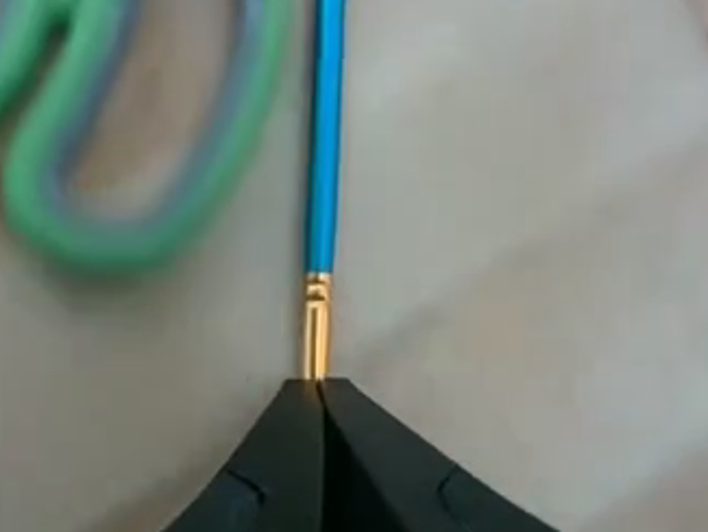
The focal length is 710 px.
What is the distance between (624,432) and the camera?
0.424ft

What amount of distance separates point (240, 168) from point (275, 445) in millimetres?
48

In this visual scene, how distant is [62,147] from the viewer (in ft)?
0.33

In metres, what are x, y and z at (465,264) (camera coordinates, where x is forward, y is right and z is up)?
(0.124, 0.018, 0.000)

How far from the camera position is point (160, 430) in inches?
4.12

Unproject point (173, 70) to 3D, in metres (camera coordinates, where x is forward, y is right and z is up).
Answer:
(0.112, -0.030, 0.032)

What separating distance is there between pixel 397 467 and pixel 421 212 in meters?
0.06

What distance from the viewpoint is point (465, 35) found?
0.425 ft

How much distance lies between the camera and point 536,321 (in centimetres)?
12.7

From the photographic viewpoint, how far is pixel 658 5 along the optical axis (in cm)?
14.3

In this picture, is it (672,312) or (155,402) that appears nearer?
(155,402)

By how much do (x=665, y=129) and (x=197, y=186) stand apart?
89 millimetres

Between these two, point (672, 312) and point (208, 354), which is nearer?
point (208, 354)

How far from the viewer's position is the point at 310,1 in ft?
0.40

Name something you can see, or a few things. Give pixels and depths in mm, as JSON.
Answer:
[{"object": "green-handled scissors", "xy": [70, 77], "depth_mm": 102}, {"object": "blue-handled brush", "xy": [325, 92], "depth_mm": 118}]

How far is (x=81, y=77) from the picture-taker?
4.02 inches

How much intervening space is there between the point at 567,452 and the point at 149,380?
0.07m
